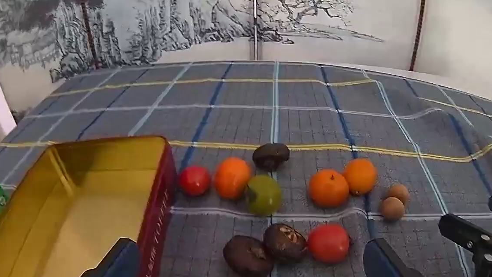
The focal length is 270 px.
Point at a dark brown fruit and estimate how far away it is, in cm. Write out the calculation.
Location: (245, 255)
Opposite edges: (234, 271), (262, 243)
Apparent size = √((262 - 234)² + (271 - 243)²) = 40 px
Actual size ≈ 3.1 cm
Depth = focal length · actual size / apparent size = 270 · 3.1 / 40 = 20.9 cm
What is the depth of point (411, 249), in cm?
20.8
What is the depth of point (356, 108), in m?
0.405
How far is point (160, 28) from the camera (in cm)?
63.7
